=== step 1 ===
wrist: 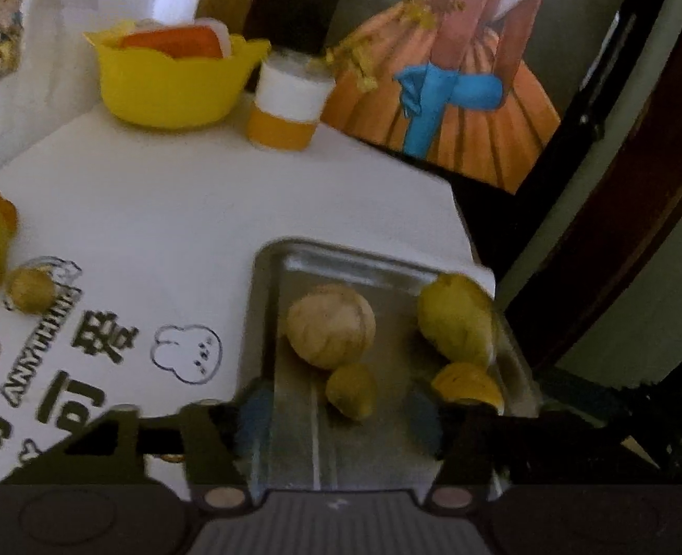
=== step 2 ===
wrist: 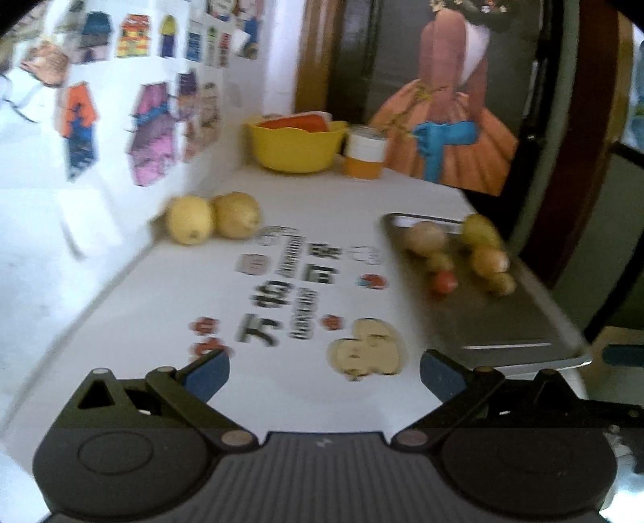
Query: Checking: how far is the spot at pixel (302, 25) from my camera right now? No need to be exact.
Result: That's 499mm.
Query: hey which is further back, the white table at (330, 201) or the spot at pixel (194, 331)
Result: the white table at (330, 201)
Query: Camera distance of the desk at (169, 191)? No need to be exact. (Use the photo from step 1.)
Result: About 304mm.
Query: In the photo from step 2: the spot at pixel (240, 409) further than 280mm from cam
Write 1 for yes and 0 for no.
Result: 0
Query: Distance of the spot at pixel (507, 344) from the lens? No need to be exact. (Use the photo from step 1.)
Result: Looks like 282mm.
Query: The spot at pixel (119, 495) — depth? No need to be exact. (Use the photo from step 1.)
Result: Somewhere near 53mm.
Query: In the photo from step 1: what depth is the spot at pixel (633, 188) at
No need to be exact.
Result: Estimated at 683mm.
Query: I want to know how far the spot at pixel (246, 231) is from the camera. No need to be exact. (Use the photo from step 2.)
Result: About 328mm from the camera.
